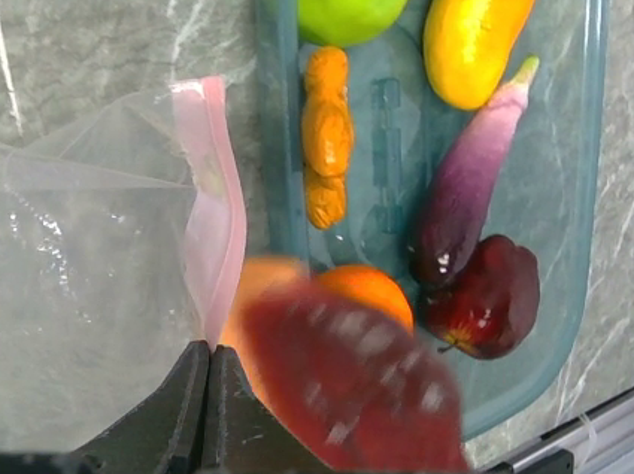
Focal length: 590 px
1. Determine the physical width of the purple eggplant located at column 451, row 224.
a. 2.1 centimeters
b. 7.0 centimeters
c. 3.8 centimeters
c
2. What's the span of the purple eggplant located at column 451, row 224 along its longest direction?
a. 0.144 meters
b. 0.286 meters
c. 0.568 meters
a
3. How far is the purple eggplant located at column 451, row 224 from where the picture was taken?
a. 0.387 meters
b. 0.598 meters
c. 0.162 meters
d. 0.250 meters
a
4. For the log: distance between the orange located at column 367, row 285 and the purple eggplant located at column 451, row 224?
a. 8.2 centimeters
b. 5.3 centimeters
a
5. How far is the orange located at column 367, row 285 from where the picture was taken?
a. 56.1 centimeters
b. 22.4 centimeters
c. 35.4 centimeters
c
